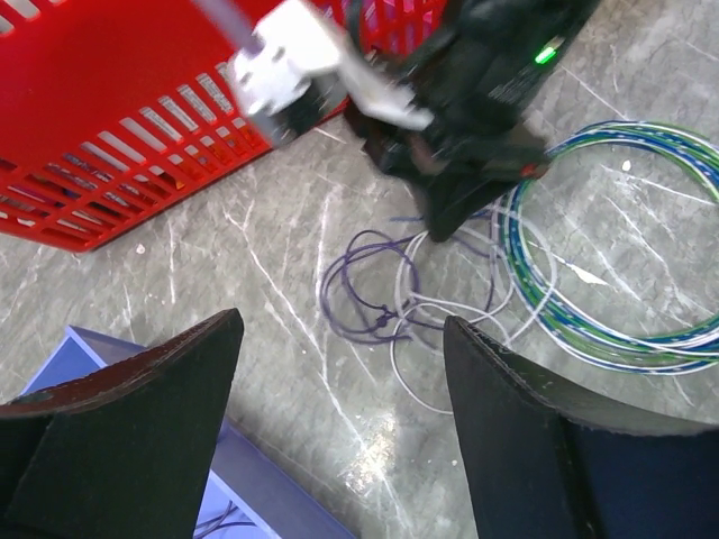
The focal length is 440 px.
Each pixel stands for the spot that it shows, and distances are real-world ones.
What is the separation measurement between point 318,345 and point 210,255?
0.128 meters

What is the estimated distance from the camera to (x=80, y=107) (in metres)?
0.269

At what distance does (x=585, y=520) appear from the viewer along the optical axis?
63 mm

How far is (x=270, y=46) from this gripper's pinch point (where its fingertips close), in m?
0.111

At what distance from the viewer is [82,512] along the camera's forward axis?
70 millimetres

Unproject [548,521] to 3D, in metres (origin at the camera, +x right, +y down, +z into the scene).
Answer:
(0.032, 0.041, 0.072)

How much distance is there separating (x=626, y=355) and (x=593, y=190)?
11.6 cm

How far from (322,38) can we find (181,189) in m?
0.259

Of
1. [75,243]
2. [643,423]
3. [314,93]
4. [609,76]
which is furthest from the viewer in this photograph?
[75,243]

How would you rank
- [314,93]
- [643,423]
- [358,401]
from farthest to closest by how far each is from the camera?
[358,401]
[314,93]
[643,423]

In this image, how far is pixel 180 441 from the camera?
10.3cm

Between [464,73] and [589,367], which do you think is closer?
[464,73]

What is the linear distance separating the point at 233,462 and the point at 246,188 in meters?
0.227

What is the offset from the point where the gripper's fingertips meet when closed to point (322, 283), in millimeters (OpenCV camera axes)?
(-21, -9, 187)

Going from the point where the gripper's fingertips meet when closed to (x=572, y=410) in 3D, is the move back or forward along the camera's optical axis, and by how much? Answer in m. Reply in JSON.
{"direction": "back", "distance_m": 0.076}

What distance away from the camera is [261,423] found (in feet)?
1.023

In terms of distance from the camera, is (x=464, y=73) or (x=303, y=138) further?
(x=303, y=138)

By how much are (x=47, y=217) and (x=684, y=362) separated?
451 millimetres

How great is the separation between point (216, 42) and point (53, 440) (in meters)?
0.271

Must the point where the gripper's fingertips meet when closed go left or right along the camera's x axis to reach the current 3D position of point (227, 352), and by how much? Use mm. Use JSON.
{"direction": "left", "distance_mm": 35}

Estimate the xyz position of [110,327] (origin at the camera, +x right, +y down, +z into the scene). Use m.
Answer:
(-0.212, 0.047, 0.374)

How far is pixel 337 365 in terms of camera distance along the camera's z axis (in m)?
0.312

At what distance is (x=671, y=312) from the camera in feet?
0.880

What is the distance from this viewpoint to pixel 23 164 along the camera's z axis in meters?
0.287

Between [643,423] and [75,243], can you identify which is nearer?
[643,423]

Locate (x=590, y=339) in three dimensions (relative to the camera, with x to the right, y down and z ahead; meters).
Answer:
(0.145, 0.042, 0.272)

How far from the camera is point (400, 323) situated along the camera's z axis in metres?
0.310
